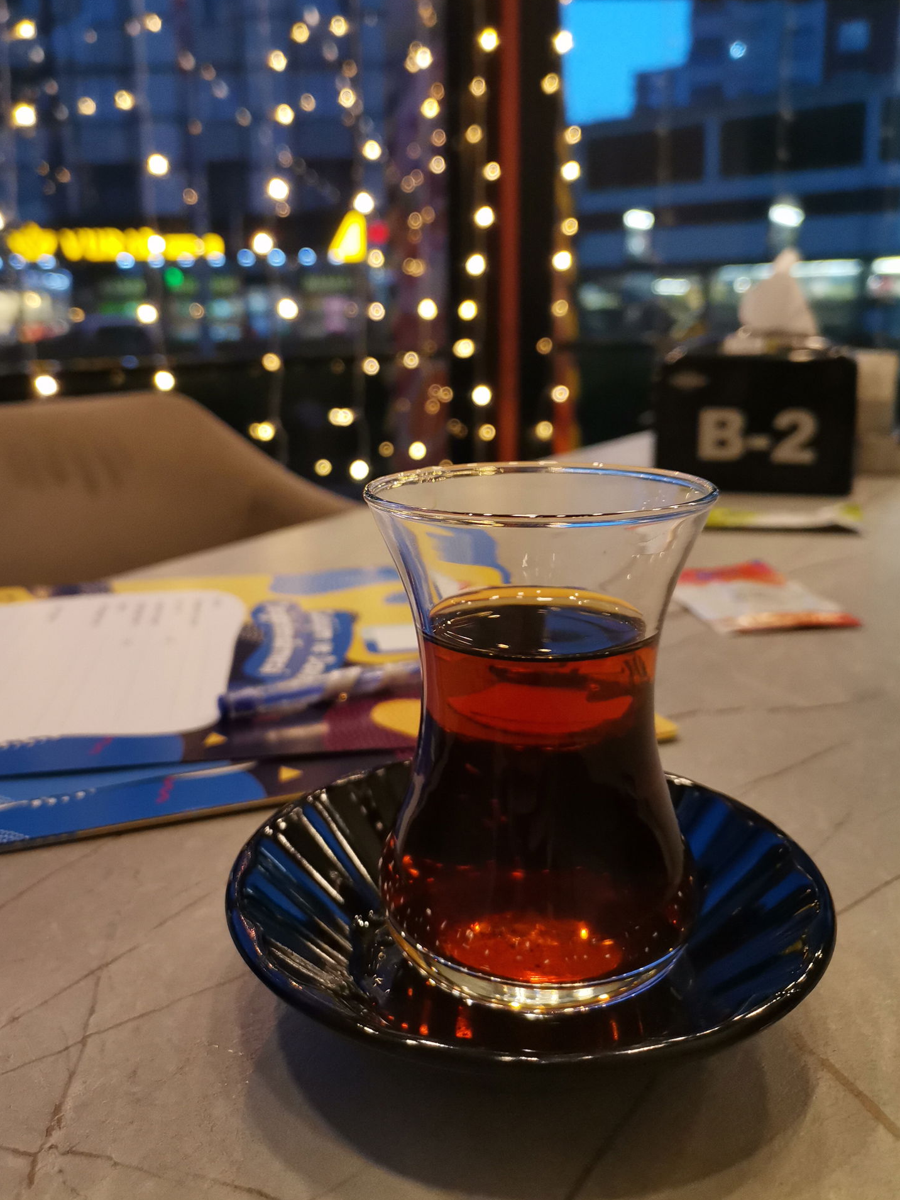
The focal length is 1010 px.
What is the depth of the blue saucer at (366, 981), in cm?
19.4
